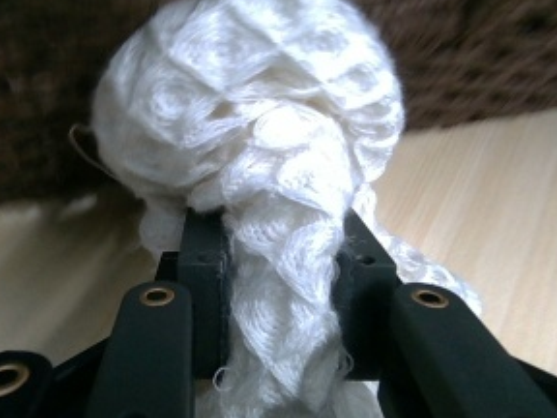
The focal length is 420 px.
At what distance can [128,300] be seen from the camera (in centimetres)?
6.6

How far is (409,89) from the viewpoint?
15.5 centimetres

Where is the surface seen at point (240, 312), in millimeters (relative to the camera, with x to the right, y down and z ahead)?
(-7, 18, 74)

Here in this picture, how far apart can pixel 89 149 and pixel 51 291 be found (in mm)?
46

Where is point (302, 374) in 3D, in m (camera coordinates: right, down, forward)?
(0.004, 0.028, 0.073)

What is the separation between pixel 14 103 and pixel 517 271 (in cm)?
18.6

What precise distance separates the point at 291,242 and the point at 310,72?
2.9cm

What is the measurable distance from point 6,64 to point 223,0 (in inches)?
2.00

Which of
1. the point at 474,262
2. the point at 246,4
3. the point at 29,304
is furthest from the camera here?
the point at 474,262

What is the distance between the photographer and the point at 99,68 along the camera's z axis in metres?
0.091

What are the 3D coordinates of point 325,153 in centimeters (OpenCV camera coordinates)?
(0.8, -1.0, 7.7)

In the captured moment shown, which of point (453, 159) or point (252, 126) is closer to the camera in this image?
point (252, 126)

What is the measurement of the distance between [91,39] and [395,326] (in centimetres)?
7.2

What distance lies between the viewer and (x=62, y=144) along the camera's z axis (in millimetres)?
112

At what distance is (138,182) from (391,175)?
0.391ft

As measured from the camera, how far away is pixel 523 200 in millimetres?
192

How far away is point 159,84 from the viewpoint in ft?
0.223

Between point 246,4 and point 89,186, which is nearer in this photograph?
point 246,4

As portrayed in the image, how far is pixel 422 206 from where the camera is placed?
0.176m

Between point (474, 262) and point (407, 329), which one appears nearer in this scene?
point (407, 329)

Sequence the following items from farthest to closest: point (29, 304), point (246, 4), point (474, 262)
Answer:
point (474, 262), point (29, 304), point (246, 4)

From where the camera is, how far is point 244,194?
75mm

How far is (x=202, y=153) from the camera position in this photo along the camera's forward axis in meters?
0.074
